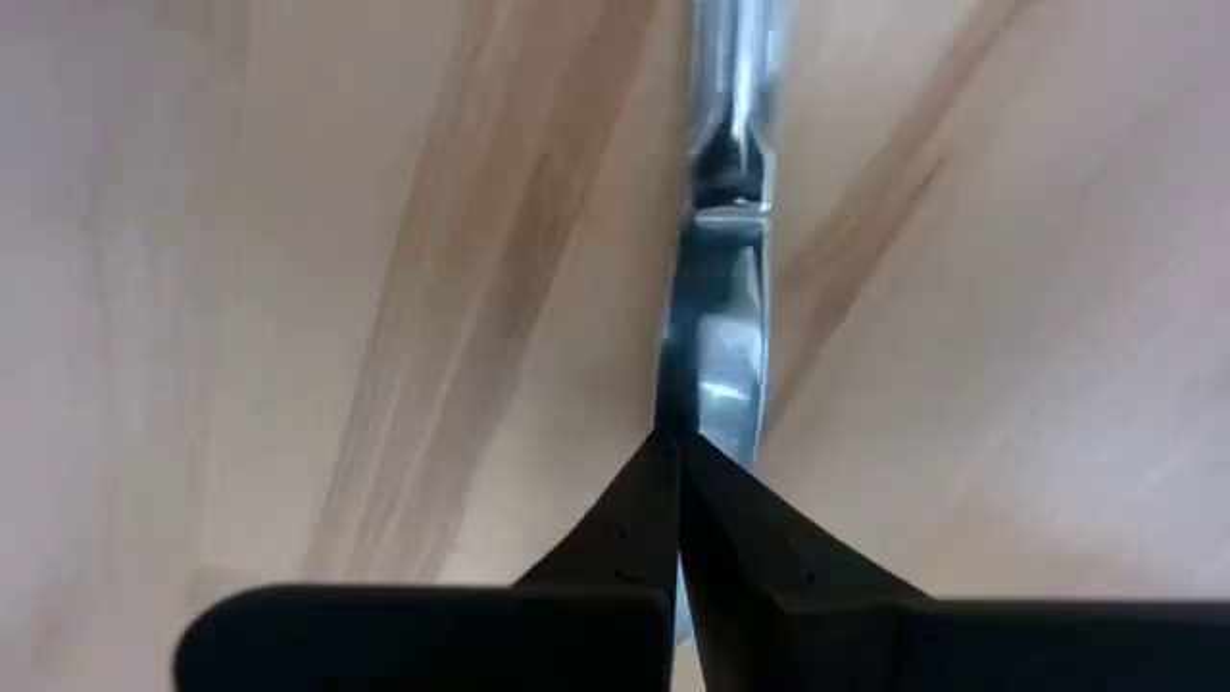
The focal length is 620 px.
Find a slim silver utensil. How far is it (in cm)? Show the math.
Pixel: (715, 339)
Edges: (682, 227), (769, 234)
Size in pixels = √((769 − 682)² + (234 − 227)²) = 87 px
Actual size ≈ 1.3 cm
Depth = focal length × actual size ÷ size in pixels = 620 × 1.3 ÷ 87 = 9.3 cm
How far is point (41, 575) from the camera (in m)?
0.117
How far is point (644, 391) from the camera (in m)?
0.105
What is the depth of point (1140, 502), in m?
0.130
